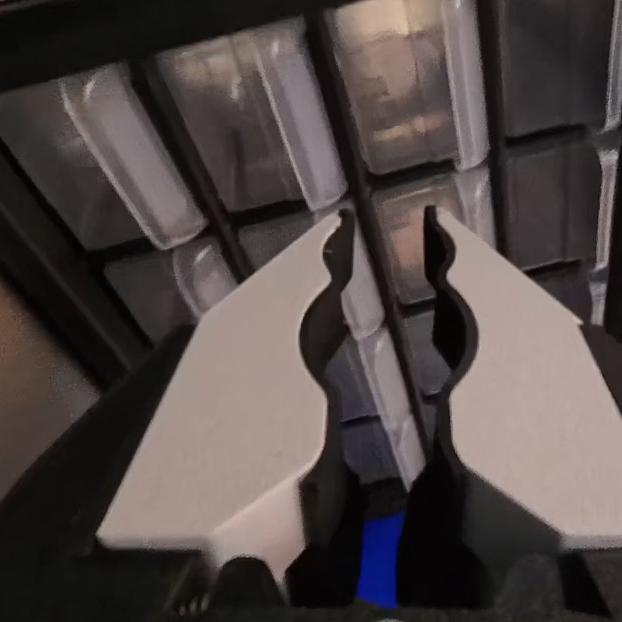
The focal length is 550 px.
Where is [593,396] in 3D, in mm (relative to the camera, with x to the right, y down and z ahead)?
(42, 12, 77)

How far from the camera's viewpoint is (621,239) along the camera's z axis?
190mm

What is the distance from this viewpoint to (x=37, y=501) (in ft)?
0.246

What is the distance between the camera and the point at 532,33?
0.143 m

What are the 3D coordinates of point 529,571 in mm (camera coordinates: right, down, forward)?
(24, 28, 58)

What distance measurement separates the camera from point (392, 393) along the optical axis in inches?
9.16

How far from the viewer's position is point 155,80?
0.484ft

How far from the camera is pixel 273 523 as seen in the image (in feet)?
0.231

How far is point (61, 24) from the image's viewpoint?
12.8 centimetres

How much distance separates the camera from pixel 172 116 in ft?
0.508

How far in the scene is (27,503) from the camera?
75 millimetres
